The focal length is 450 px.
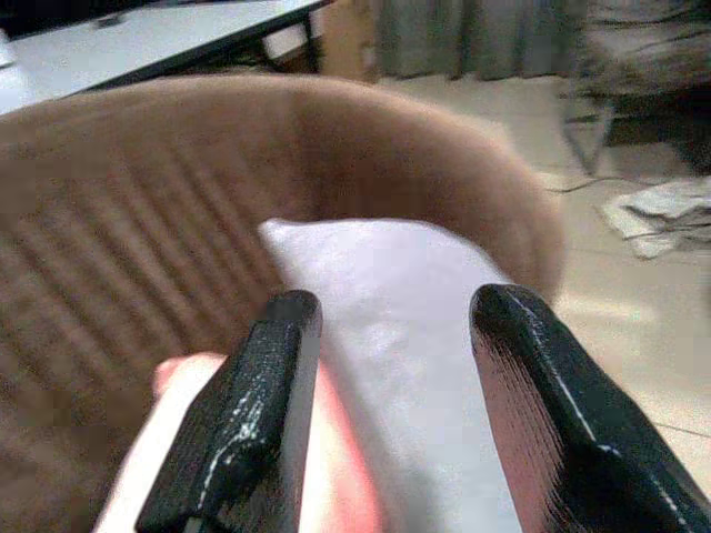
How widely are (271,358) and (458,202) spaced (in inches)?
18.41

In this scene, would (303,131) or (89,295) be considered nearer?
(89,295)

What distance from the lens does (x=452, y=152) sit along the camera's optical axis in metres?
0.514

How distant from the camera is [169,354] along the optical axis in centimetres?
48.9

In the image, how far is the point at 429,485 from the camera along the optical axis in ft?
0.872

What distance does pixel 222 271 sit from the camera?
51.7cm

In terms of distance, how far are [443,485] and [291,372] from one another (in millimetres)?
231

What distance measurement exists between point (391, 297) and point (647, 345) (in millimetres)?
868

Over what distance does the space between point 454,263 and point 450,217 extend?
150 millimetres

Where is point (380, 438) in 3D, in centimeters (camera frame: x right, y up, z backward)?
(1.4, -11.5, -30.1)

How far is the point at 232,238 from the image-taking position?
1.705ft

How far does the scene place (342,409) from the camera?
355mm

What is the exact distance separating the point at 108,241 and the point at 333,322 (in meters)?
0.269

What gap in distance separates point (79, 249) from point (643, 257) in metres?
1.270

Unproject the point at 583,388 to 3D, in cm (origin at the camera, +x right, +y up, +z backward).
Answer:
(3.1, -1.7, -6.3)

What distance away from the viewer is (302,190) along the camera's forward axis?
1.784 feet

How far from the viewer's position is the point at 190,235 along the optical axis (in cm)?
50.0

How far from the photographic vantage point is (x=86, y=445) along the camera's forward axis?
0.435 m

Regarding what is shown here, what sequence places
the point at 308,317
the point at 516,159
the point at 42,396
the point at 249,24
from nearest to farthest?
the point at 308,317
the point at 42,396
the point at 516,159
the point at 249,24

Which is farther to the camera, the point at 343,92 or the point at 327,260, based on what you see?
the point at 343,92

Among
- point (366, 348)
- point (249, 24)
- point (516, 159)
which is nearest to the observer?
point (366, 348)

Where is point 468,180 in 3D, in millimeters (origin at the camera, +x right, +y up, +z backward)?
(122, 96, -508)
